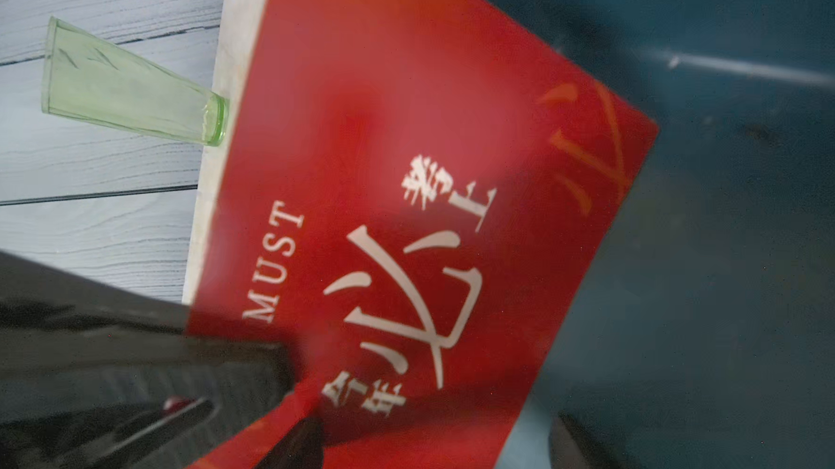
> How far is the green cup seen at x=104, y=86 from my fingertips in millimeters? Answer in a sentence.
The green cup seen at x=104, y=86 is located 418 mm from the end effector's fingertips.
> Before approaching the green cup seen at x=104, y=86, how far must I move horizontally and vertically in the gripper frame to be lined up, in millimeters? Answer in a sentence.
In the tool frame, pointing the fingers straight at the green cup seen at x=104, y=86 calls for a shift of 318 mm left and 75 mm up.
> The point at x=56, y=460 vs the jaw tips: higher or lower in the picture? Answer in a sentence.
The point at x=56, y=460 is lower in the picture.
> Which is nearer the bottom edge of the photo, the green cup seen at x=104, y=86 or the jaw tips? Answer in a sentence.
The jaw tips are closer to the bottom edge than the green cup seen at x=104, y=86.
